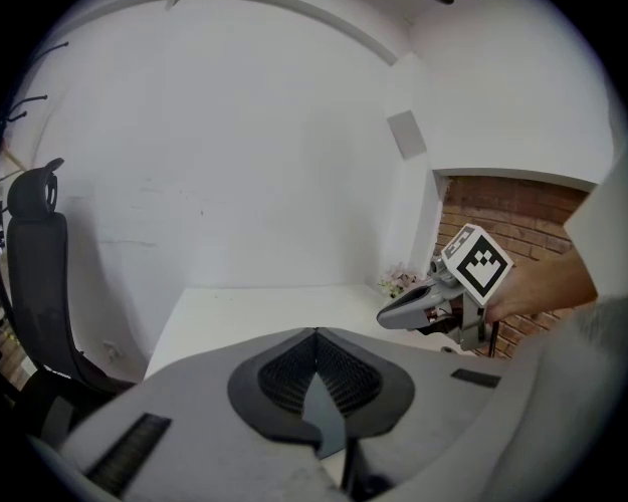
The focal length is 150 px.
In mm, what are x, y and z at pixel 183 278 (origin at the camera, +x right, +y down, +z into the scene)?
(-459, 98, 435)

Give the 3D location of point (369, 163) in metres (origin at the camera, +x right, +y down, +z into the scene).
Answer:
(0.258, -0.414, 0.626)

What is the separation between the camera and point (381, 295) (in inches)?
26.64

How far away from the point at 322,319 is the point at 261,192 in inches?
18.23

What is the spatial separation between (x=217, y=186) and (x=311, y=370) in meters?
0.539

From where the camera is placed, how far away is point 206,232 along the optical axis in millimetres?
441

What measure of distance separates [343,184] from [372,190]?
0.562 ft

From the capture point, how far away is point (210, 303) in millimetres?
400

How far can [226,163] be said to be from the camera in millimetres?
413

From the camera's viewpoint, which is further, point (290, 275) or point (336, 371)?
point (290, 275)

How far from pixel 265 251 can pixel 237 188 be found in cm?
24.0

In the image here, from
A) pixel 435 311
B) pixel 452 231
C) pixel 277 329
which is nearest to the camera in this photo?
pixel 435 311

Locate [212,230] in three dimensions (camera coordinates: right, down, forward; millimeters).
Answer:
(-336, -68, 448)

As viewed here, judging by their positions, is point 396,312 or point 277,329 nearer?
point 396,312

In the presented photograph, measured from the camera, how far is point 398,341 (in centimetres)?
37.5

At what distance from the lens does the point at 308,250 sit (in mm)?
611

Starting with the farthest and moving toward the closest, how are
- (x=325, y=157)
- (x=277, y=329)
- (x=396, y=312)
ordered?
(x=325, y=157), (x=277, y=329), (x=396, y=312)

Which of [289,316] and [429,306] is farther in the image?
[289,316]

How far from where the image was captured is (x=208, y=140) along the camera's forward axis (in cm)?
36.6

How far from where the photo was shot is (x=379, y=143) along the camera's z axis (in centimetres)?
62.1

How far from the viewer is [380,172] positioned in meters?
0.665

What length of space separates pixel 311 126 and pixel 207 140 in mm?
377

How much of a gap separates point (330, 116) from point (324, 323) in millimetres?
774
